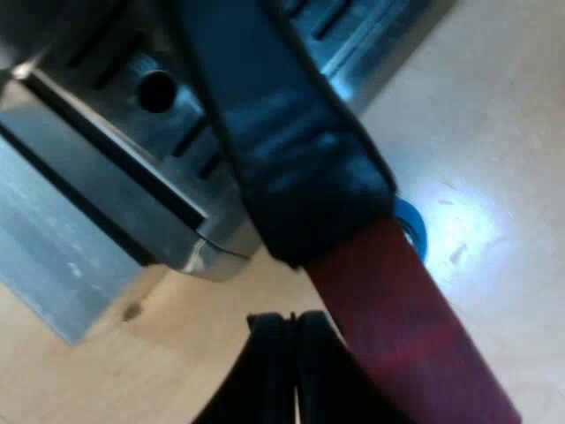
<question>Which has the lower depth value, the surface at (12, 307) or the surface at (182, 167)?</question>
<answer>surface at (182, 167)</answer>
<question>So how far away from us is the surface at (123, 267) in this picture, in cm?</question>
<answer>24.9</answer>
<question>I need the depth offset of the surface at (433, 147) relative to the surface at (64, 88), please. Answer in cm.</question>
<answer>4.3</answer>
